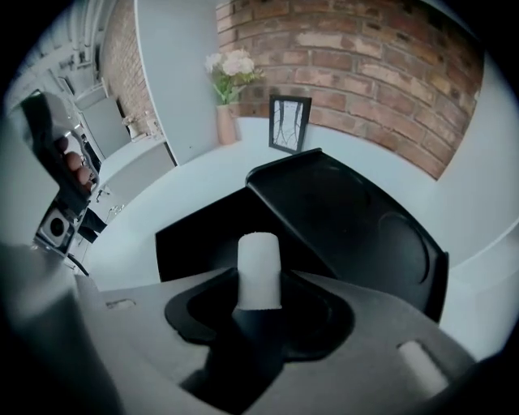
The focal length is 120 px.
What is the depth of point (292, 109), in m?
0.249
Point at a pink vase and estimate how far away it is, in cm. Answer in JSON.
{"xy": [224, 118], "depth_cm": 34.7}
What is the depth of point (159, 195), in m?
0.241
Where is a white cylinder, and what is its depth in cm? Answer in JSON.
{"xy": [268, 296], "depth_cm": 8.2}
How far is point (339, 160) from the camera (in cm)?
30.0
